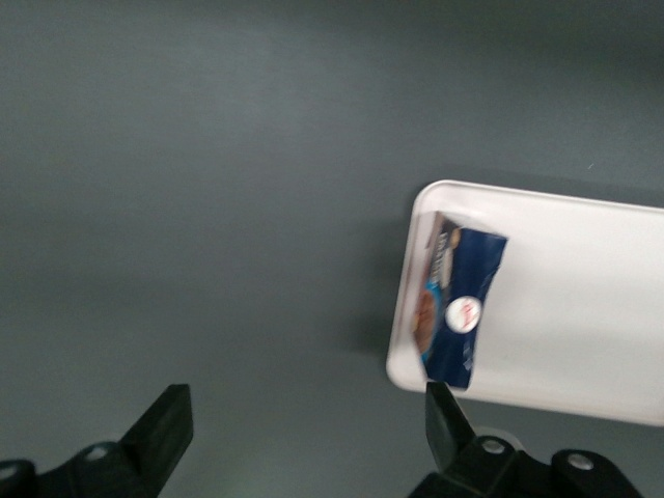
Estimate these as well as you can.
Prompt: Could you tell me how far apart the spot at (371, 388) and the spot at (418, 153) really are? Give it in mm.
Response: 300mm

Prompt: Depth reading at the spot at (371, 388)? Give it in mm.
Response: 523mm

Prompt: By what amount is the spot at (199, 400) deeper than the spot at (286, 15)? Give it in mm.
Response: 131mm

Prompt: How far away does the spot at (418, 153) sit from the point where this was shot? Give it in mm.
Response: 439mm

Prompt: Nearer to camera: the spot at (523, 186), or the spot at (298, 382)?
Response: the spot at (523, 186)

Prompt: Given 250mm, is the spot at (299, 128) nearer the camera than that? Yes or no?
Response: no

